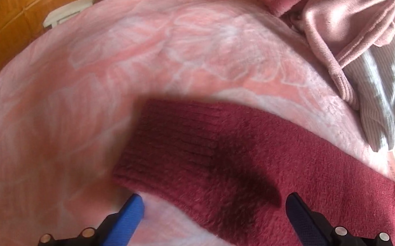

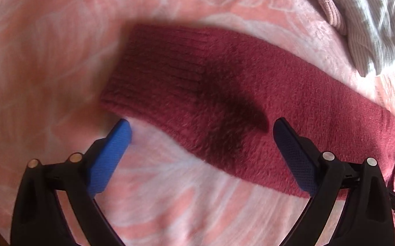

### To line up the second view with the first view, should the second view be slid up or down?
down

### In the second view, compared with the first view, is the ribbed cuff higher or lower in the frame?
higher

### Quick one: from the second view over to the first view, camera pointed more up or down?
up

